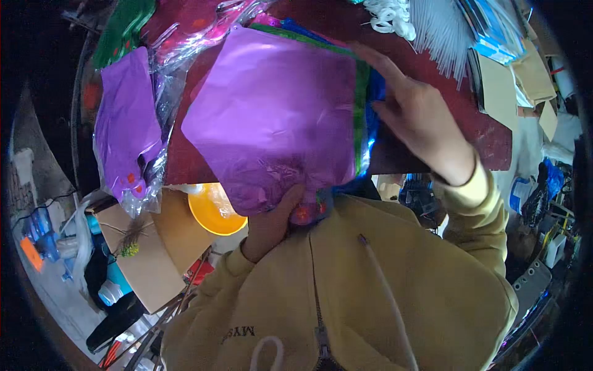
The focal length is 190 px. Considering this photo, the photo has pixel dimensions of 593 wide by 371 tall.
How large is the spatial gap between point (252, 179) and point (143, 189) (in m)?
0.18

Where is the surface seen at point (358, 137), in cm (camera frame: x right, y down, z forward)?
(7.2, -5.6, 21.6)

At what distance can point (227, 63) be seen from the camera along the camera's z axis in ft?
0.63

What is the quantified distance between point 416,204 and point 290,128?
597 mm

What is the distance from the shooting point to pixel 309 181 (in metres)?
0.23

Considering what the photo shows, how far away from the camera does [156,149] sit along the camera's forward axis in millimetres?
221

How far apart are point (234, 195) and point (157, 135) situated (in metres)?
0.15

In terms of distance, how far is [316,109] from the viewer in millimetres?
213

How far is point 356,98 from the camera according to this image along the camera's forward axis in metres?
0.21

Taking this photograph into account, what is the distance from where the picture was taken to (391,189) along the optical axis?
0.58 metres

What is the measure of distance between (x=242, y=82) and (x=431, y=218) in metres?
0.69

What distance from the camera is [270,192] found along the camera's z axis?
0.23 m

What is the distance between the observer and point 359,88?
0.20 metres

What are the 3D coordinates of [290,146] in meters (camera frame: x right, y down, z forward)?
(-0.010, -0.045, 0.226)

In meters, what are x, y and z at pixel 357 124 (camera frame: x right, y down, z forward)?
(0.071, -0.070, 0.213)

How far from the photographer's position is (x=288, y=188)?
0.23 m
